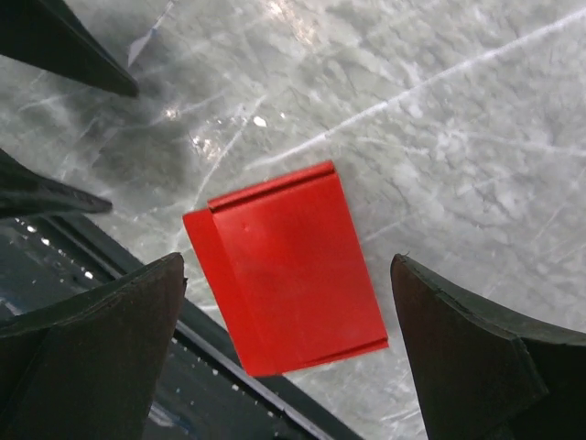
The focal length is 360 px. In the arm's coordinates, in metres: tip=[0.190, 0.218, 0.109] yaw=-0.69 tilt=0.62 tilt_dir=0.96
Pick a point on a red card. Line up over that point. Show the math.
Red card: at (276, 242)
Spot straight below the gripper: (299, 218)
Error right in the image ≈ -0.015 m
Error up in the image ≈ -0.015 m
Image right, in the arm's axes = (cos(yaw), sin(yaw)) = (cos(-0.69), sin(-0.69)) = (0.771, -0.637)
Image up, in the arm's axes = (-sin(yaw), cos(yaw)) = (0.637, 0.771)
Move = error right × image right + error up × image up = -0.015 × (0.771, -0.637) + (-0.015) × (0.637, 0.771) = (-0.021, -0.002) m
Goal = tip + move = (0.190, 0.218) + (-0.021, -0.002) = (0.169, 0.216) m
Length of the move = √((-0.021)² + (-0.002)²) = 0.021 m
Lined up before moving (within 0.02 m)? 0.021 ≥ 0.02, so no
